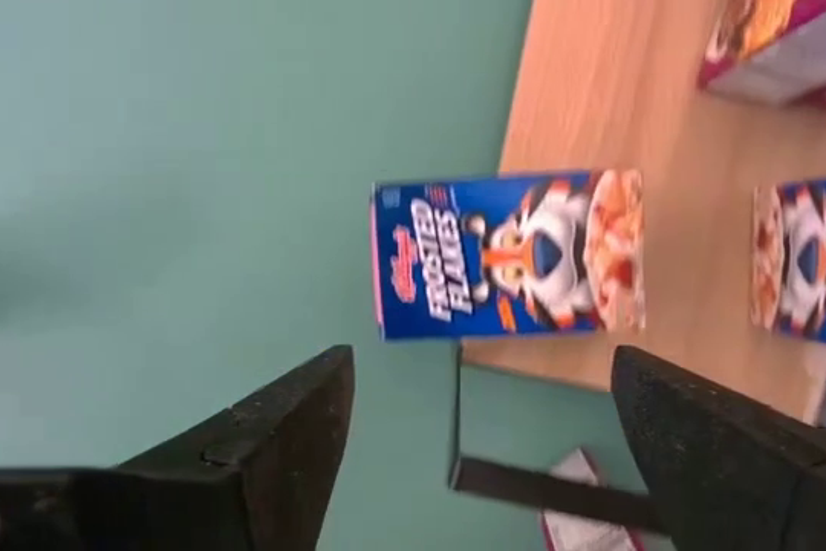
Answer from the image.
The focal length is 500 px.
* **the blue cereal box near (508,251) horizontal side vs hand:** right
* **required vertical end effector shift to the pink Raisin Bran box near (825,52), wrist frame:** 0.074 metres up
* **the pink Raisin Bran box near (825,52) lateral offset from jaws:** 0.138 metres right
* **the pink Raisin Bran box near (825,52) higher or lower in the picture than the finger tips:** higher
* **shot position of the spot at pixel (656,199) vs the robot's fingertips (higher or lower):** higher
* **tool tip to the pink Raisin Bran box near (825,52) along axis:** 0.111 metres
